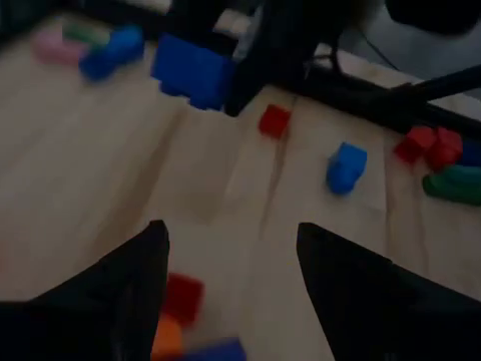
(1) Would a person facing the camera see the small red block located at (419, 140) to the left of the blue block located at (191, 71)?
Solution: yes
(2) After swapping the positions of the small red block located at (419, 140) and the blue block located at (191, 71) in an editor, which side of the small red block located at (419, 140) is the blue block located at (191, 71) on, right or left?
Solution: right
